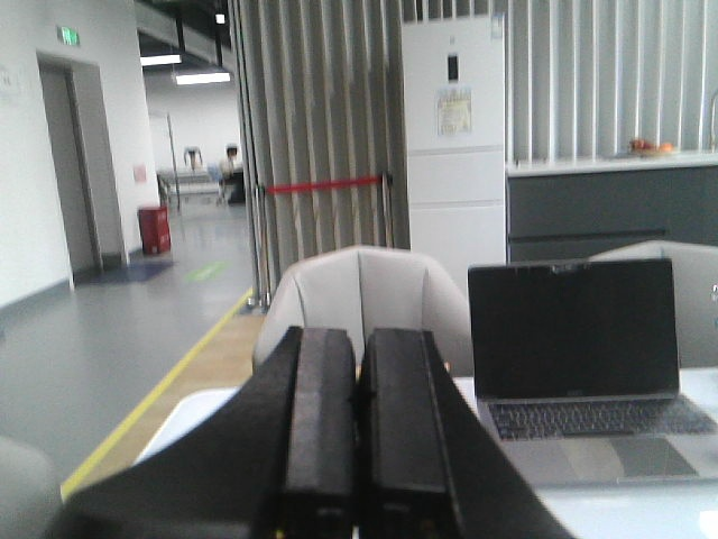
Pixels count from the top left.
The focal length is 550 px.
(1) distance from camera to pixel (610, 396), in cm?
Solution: Approximately 82.0 cm.
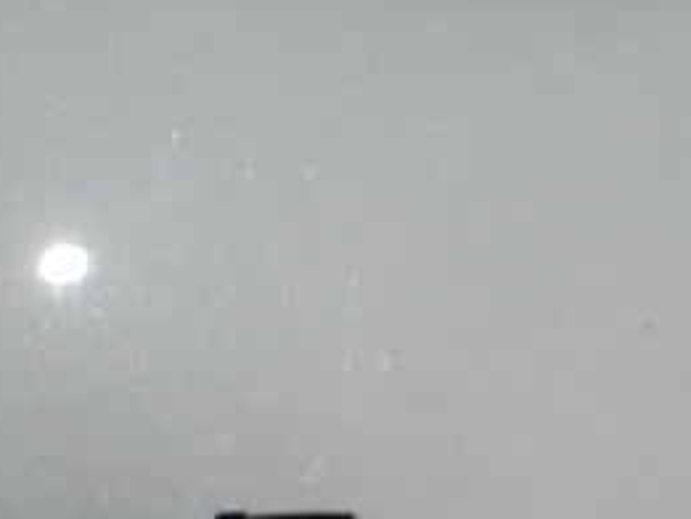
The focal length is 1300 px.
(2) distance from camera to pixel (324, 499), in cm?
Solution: Approximately 39.2 cm.
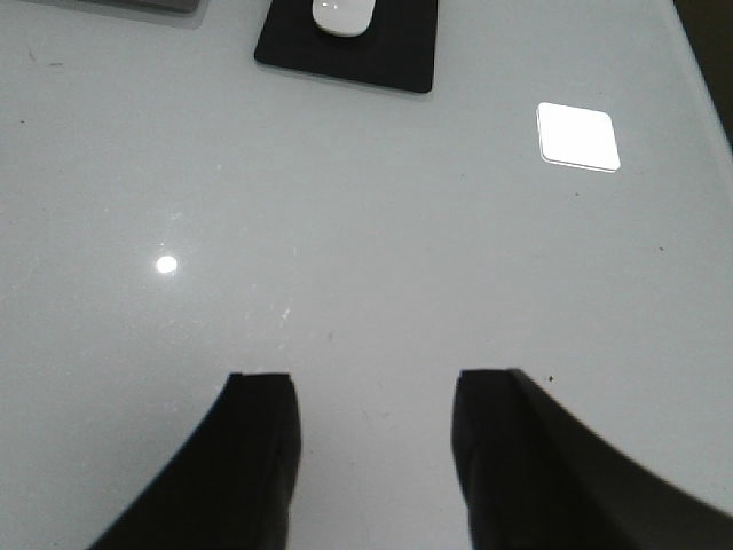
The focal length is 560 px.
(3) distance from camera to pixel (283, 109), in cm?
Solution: Approximately 48.1 cm.
